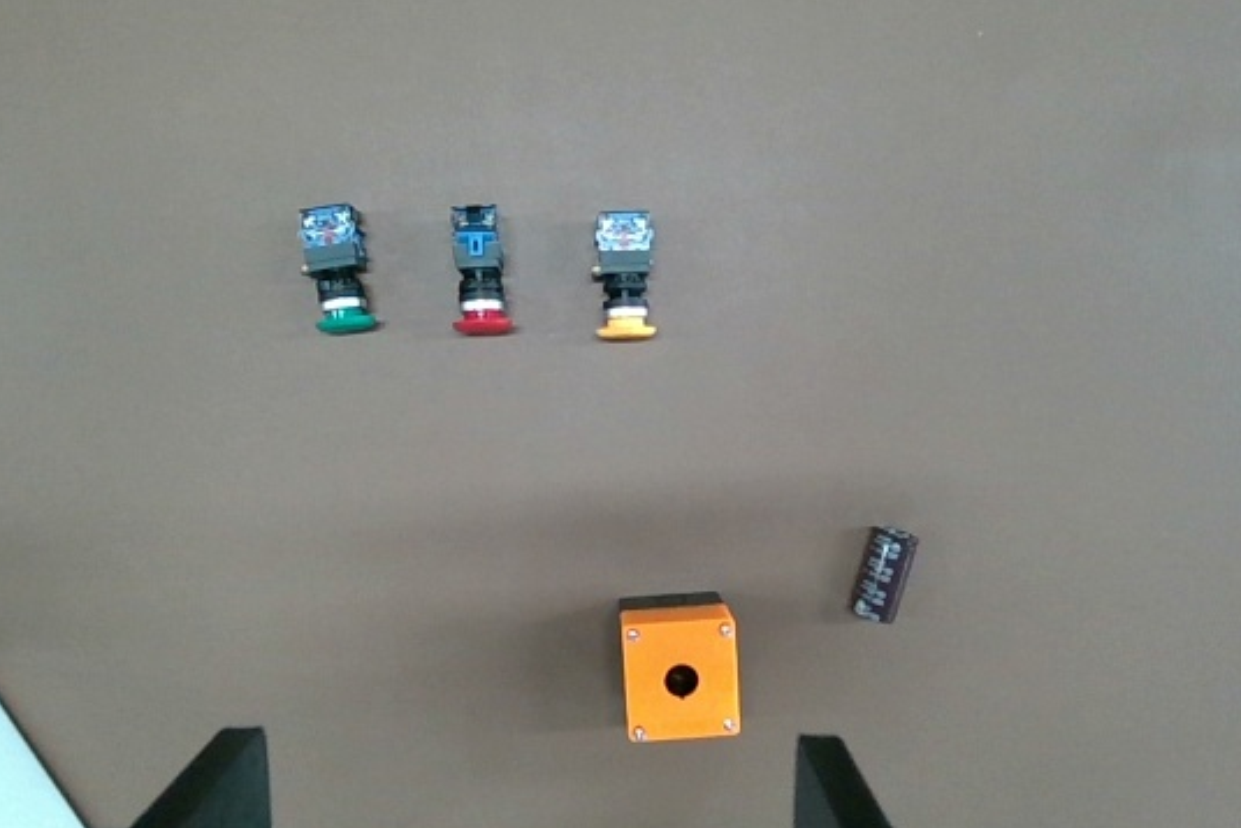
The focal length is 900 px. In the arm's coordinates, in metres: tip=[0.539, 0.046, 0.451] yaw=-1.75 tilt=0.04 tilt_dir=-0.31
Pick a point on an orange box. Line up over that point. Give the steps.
Orange box: at (678, 636)
Where the gripper would land: (574, 468)
Offset right in the image ≈ 0.065 m
Offset up in the image ≈ -0.101 m
Image right, in the arm's axes = (cos(yaw), sin(yaw)) = (cos(-1.75), sin(-1.75)) = (-0.178, -0.984)
Image up, in the arm's axes = (-sin(yaw), cos(yaw)) = (0.984, -0.178)
Move = offset right · image right + offset up · image up = 0.065 · (-0.178, -0.984) + (-0.101) · (0.984, -0.178) = (-0.111, -0.046) m
Target = tip + move = (0.539, 0.046) + (-0.111, -0.046) = (0.428, 0.000) m
Distance to move = √((-0.111)² + (-0.046)²) = 0.120 m
Lined up before the move (within 0.02 m)? 0.120 ≥ 0.02, so no
